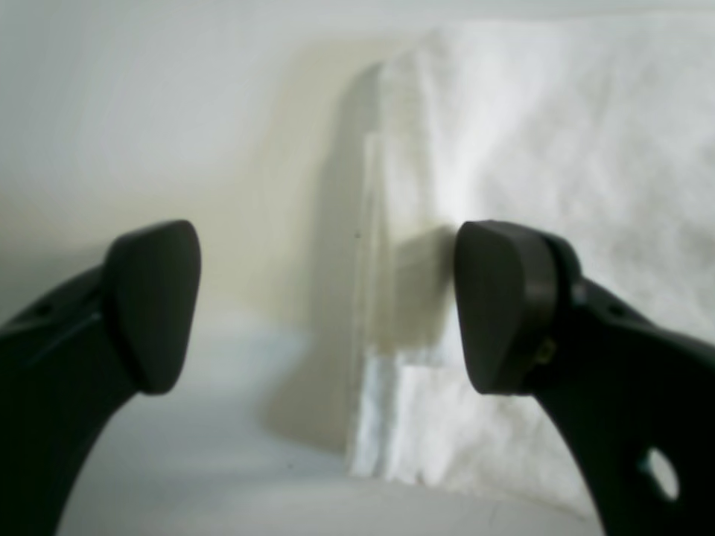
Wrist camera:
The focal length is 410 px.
whether the point at (109, 91) is farther from the viewer than the point at (598, 186)
Return JSON. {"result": true}
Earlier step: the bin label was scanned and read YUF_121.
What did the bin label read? YUF_121
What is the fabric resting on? The fabric is on a smooth, light-coloured surface.
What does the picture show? A folded, pale piece of fabric lies on a light surface, with two dark gripper fingers reaching in from the sides.
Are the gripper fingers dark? Yes, the gripper fingers are dark.
